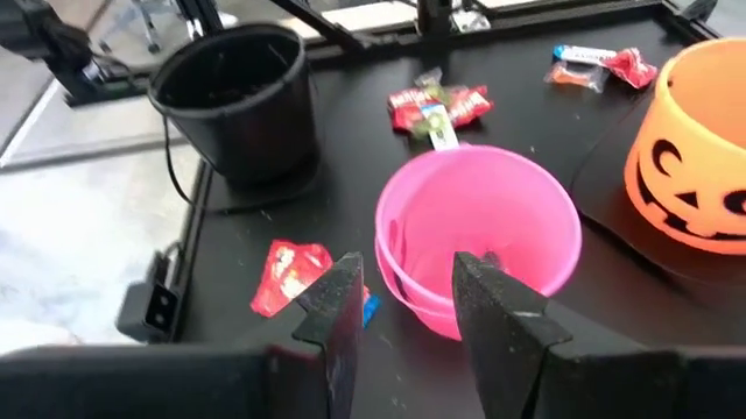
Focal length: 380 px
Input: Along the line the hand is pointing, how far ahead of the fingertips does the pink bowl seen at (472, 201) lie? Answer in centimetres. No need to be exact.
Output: around 24 centimetres
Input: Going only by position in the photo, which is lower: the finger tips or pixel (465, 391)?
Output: pixel (465, 391)
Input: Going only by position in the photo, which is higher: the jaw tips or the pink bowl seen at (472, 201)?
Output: the pink bowl seen at (472, 201)
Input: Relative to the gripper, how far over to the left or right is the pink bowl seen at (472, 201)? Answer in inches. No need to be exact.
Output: 3 inches to the right
